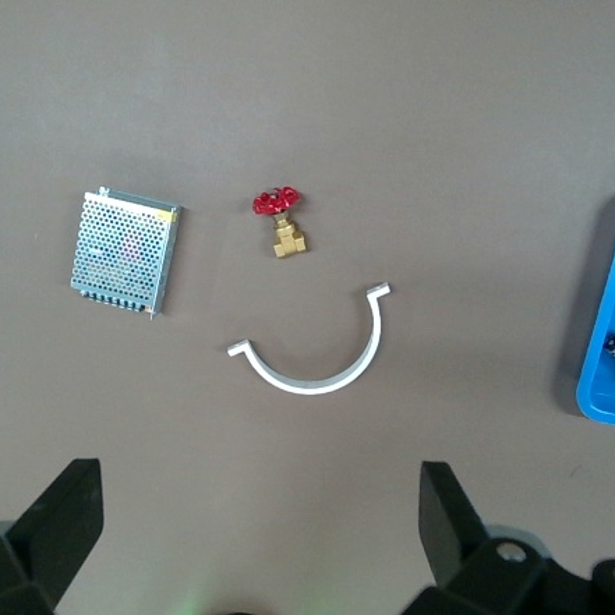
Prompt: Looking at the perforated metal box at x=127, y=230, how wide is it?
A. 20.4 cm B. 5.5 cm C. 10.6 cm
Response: C. 10.6 cm

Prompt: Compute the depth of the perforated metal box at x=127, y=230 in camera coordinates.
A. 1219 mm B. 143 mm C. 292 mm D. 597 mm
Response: D. 597 mm

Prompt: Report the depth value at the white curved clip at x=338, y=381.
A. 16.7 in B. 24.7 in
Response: B. 24.7 in

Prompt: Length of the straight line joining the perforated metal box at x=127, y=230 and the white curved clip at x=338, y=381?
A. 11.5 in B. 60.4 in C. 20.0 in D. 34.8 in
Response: A. 11.5 in

